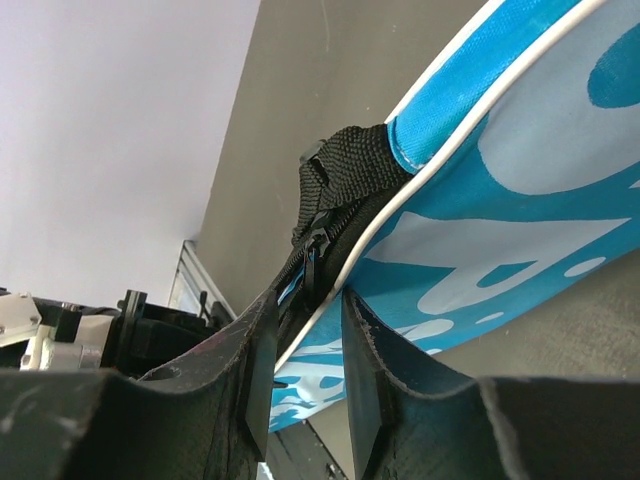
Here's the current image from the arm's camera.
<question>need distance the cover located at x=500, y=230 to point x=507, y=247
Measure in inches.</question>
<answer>0.7 in</answer>
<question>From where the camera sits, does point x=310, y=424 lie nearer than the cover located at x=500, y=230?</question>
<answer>No</answer>
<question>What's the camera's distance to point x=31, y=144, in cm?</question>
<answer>62.3 cm</answer>
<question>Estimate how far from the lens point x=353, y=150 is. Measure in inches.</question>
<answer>4.6 in</answer>
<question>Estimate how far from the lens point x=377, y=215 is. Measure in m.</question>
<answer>0.119 m</answer>
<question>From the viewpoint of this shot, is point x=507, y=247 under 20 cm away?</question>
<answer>Yes</answer>
